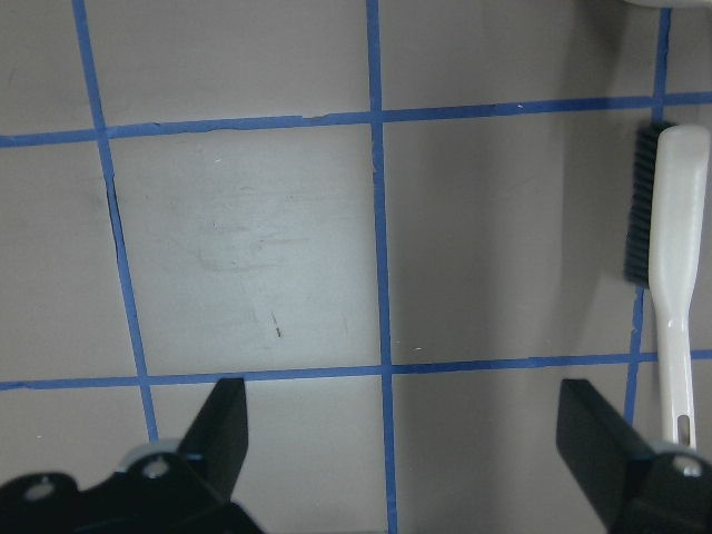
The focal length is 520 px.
gripper advance to level with the brush at (668, 278) (cm):
26.6
the brush at (668, 278) lateral side:
right
